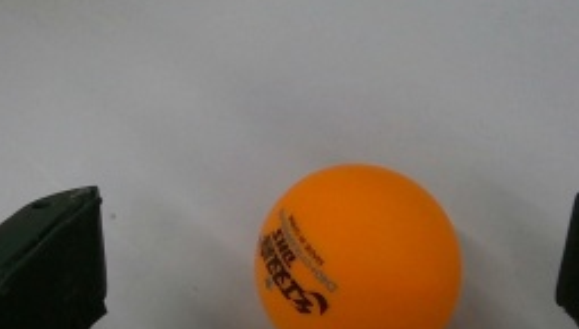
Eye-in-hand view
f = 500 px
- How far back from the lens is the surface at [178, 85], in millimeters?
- 153 mm
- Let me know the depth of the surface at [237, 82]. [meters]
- 0.152 m
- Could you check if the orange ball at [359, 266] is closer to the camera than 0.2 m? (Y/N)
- Y
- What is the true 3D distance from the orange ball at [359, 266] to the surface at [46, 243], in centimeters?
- 4.8 cm
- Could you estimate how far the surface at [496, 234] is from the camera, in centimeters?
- 12.3 cm
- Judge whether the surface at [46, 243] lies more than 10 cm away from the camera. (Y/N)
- N
